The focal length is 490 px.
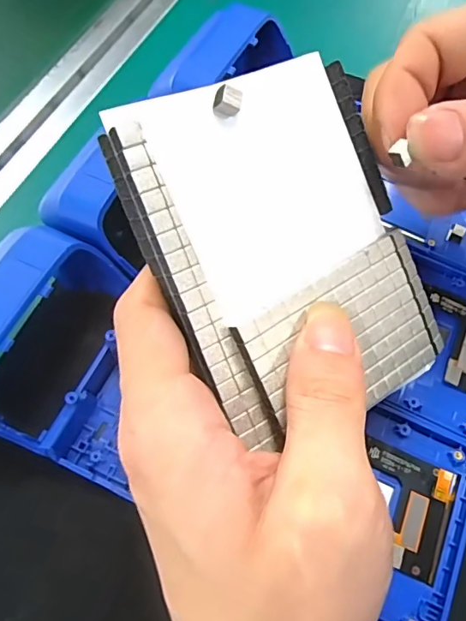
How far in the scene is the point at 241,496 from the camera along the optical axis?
0.124 metres

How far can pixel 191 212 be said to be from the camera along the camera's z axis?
143 millimetres

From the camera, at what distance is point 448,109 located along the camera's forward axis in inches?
5.95

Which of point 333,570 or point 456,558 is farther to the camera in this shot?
point 456,558

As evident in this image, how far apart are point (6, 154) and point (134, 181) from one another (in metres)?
0.223

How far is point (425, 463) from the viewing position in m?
0.206

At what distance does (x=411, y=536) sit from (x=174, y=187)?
16.1cm

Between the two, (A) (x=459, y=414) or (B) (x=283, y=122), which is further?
(A) (x=459, y=414)

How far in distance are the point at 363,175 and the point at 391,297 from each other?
45 millimetres

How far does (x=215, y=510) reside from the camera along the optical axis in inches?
4.76

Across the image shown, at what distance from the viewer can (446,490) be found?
0.203m

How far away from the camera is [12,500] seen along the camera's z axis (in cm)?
20.8

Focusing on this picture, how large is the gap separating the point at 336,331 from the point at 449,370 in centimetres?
10.0

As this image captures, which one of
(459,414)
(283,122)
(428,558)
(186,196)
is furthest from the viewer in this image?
(459,414)

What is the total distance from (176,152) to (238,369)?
0.067 metres

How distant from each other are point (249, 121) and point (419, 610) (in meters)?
0.187

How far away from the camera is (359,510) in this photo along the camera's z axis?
0.116 m

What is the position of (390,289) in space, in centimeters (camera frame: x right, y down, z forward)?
(5.5, -0.7, 16.9)

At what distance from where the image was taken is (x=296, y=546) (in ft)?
0.380

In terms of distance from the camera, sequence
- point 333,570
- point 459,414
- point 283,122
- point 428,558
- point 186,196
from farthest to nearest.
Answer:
point 459,414
point 428,558
point 283,122
point 186,196
point 333,570

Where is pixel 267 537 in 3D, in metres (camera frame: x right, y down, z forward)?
(0.008, 0.054, 0.118)

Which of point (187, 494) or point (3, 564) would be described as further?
point (3, 564)

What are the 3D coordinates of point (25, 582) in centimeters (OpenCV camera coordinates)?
(-8.2, 10.7, 19.8)
